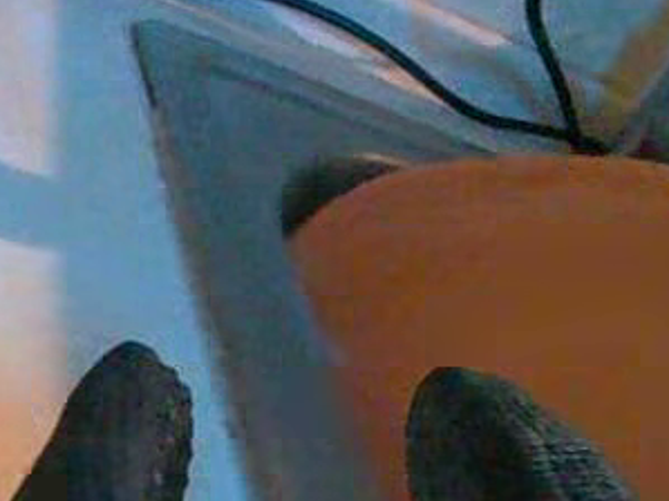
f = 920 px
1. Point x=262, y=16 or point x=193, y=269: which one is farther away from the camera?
point x=262, y=16
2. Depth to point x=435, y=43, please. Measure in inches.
17.7 inches
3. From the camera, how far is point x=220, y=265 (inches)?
9.2 inches
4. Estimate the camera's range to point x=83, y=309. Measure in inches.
7.5 inches
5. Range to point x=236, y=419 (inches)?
7.3 inches
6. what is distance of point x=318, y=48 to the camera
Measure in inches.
16.6 inches
